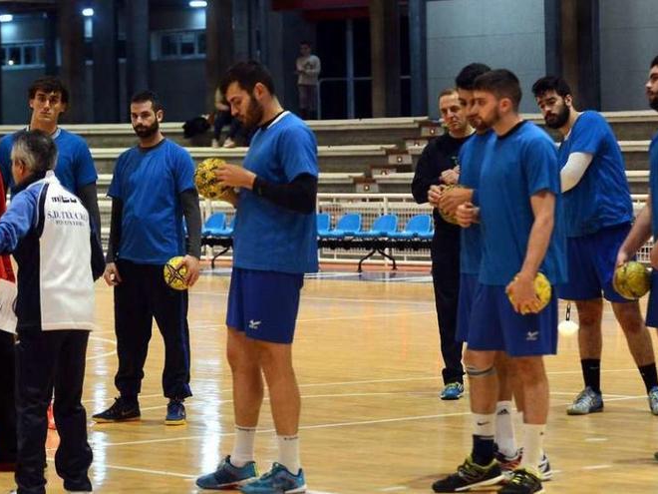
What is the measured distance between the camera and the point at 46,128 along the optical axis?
9131 mm

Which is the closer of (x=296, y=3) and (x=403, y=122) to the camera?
(x=403, y=122)

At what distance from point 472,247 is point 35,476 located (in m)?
2.55

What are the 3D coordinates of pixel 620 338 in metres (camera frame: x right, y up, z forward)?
(2.77, -0.87, 14.39)

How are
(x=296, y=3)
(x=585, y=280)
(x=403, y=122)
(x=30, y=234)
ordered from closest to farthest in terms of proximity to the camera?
(x=30, y=234) → (x=585, y=280) → (x=403, y=122) → (x=296, y=3)

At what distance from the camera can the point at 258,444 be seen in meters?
8.80

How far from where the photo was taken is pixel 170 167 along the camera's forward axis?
9.70 meters

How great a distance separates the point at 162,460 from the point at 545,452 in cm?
213

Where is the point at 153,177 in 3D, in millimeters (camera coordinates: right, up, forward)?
(-1122, 445, 9668)

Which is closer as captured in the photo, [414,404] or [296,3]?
[414,404]

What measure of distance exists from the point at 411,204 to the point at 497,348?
54.2 ft

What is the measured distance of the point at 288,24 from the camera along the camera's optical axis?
34.8 meters

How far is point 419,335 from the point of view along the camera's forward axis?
14.9 m

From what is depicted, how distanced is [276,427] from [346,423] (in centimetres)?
224

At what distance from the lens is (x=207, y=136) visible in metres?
30.4

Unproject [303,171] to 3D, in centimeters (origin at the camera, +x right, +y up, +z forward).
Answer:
(-12, 36, 729)

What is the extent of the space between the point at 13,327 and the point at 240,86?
1.62 meters

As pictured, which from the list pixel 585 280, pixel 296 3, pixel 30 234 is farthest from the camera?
pixel 296 3

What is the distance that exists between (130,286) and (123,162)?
0.81m

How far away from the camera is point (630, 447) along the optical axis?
337 inches

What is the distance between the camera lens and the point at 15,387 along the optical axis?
24.7 feet

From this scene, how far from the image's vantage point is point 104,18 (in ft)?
125

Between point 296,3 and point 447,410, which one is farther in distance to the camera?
point 296,3
